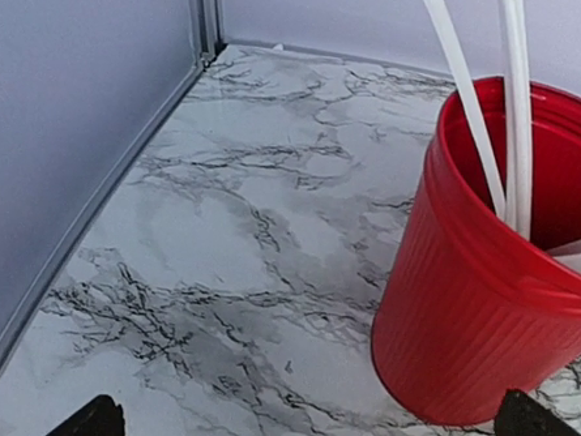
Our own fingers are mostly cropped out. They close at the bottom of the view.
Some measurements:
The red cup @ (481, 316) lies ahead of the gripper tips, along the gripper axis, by 48 mm.
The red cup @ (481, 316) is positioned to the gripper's right.
